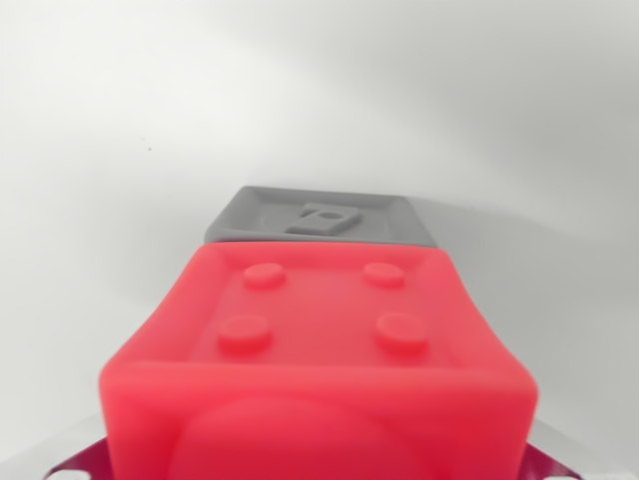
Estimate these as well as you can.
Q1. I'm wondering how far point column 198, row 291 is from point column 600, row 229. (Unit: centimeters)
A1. About 13.9 cm

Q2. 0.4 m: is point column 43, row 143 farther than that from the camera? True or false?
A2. False

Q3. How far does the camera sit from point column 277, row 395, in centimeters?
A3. About 6.6 cm

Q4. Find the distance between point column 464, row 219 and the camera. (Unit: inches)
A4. About 6.6 in

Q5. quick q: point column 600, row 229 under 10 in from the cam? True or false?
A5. True

